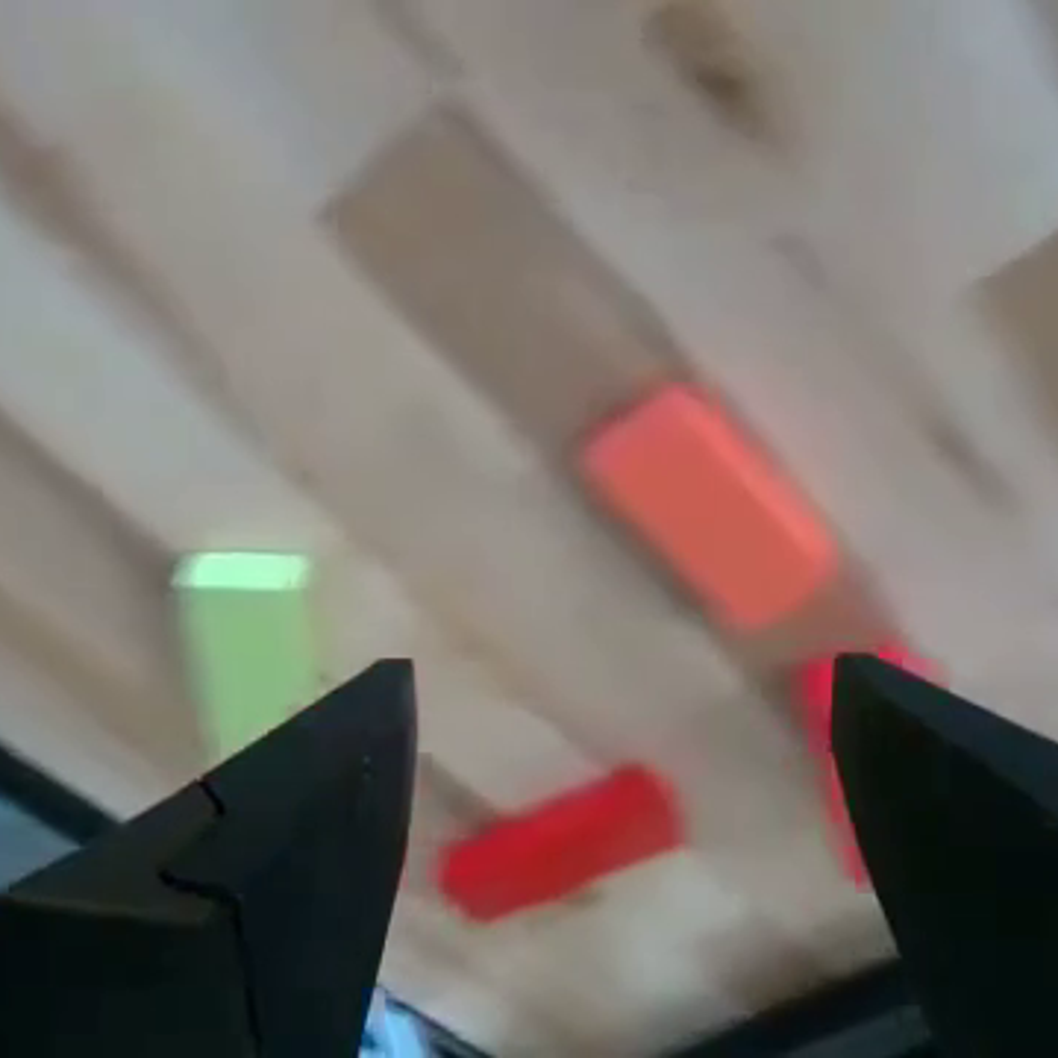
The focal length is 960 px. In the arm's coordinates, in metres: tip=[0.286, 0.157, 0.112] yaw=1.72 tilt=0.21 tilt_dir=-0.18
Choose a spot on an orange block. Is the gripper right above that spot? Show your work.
Orange block: pixel (703, 509)
Where the gripper would land: (632, 324)
Error right in the image ≈ 0.017 m
Error up in the image ≈ -0.039 m
Image right, in the arm's axes = (cos(yaw), sin(yaw)) = (cos(1.72), sin(1.72)) = (-0.149, 0.989)
Image up, in the arm's axes = (-sin(yaw), cos(yaw)) = (-0.989, -0.149)
Move = error right × image right + error up × image up = 0.017 × (-0.149, 0.989) + (-0.039) × (-0.989, -0.149) = (0.036, 0.023) m
Goal = tip + move = (0.286, 0.157) + (0.036, 0.023) = (0.322, 0.180) m
Length of the move = √(0.036² + 0.023²) = 0.043 m
Lined up (within 0.02 m)? 0.043 ≥ 0.02, so no
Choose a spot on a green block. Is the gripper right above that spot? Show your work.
Green block: pixel (248, 630)
Where the gripper would land: (632, 324)
Error right in the image ≈ -0.095 m
Error up in the image ≈ -0.078 m
Image right, in the arm's axes = (cos(yaw), sin(yaw)) = (cos(1.72), sin(1.72)) = (-0.149, 0.989)
Image up, in the arm's axes = (-sin(yaw), cos(yaw)) = (-0.989, -0.149)
Move = error right × image right + error up × image up = -0.095 × (-0.149, 0.989) + (-0.078) × (-0.989, -0.149) = (0.091, -0.082) m
Goal = tip + move = (0.286, 0.157) + (0.091, -0.082) = (0.377, 0.075) m
Length of the move = √(0.091² + (-0.082)²) = 0.122 m
Lined up (within 0.02 m)? 0.122 ≥ 0.02, so no
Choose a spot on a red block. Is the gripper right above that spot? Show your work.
Red block: pixel (556, 839)
Where the gripper would land: (632, 324)
Error right in the image ≈ -0.016 m
Error up in the image ≈ -0.160 m
Image right, in the arm's axes = (cos(yaw), sin(yaw)) = (cos(1.72), sin(1.72)) = (-0.149, 0.989)
Image up, in the arm's axes = (-sin(yaw), cos(yaw)) = (-0.989, -0.149)
Move = error right × image right + error up × image up = -0.016 × (-0.149, 0.989) + (-0.160) × (-0.989, -0.149) = (0.161, 0.008) m
Goal = tip + move = (0.286, 0.157) + (0.161, 0.008) = (0.447, 0.165) m
Length of the move = √(0.161² + 0.008²) = 0.161 m
Lined up (within 0.02 m)? 0.161 ≥ 0.02, so no
